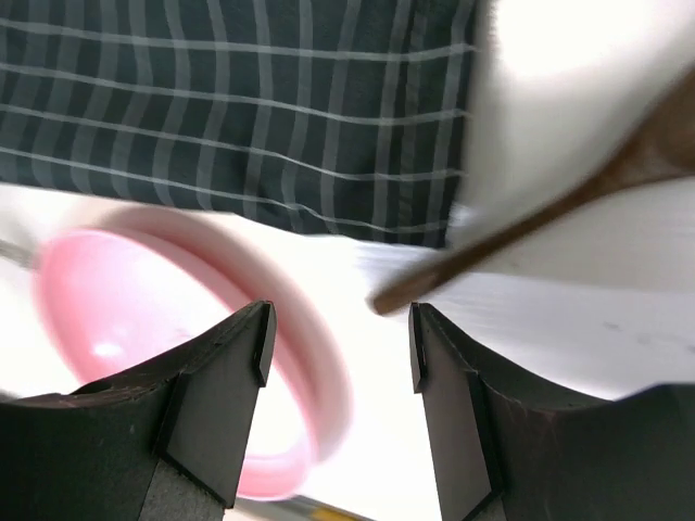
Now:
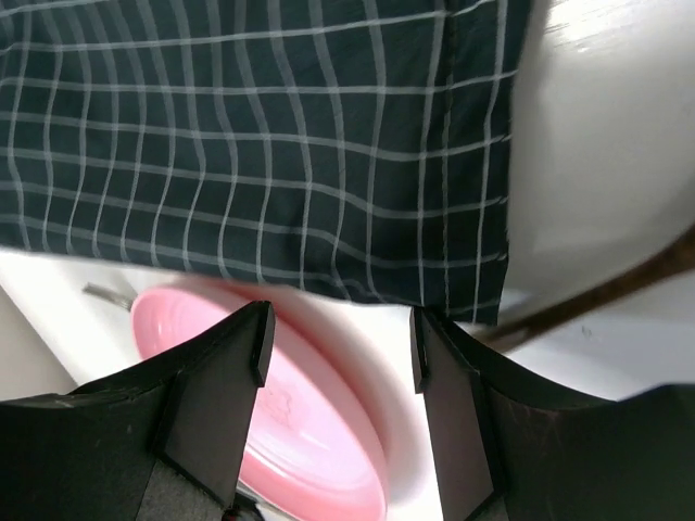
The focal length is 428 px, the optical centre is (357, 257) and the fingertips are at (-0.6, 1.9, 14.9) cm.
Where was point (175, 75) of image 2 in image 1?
out of view
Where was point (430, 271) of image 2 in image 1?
[385, 187]
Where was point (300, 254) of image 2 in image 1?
[245, 176]
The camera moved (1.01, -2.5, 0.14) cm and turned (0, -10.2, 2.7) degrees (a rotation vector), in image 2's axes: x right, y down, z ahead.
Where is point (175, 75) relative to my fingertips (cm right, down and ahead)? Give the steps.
Same point in image 1: out of view, so can't triangulate
Depth by eye ≈ 15.7 cm
Right of the camera ≈ -6.8 cm
Down from the camera ≈ -6.8 cm
Offset = (right, down, depth) - fingertips = (-6.8, -6.8, 15.7) - (-0.6, 1.9, 14.9) = (-6.2, -8.7, 0.8) cm
Between the fingers? no
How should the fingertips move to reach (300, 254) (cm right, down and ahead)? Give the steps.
Same point in image 1: (245, 176)
Lens distortion: small
Corrected for the turn = (245, 176) rotated by (0, 10.2, -2.7) degrees = (320, 182)
Disparity in y = 182 - 254 = -72 px
Pixels from centre = 182 - 257 = -75 px
Depth = (focal length * move down - pixels from centre * move ahead) / disparity = (428 * (-2.5) - (-75) * 0.14) / (-72) = (-1070 - (-10.5)) / (-72) = -1059.5 / (-72) = 14.7 cm
Right of the camera = (x - centre x) * depth / focal length = (300 - 357) * 14.7 / 428 = -2.0 cm
Down from the camera = (y - centre y) * depth / focal length = (254 - 257) * 14.7 / 428 = -0.1 cm
Offset = (right, down, depth) - fingertips = (-2.0, -0.1, 14.7) - (-0.6, 1.9, 14.9) = (-1.4, -2.0, -0.2) cm
Between the fingers? maybe
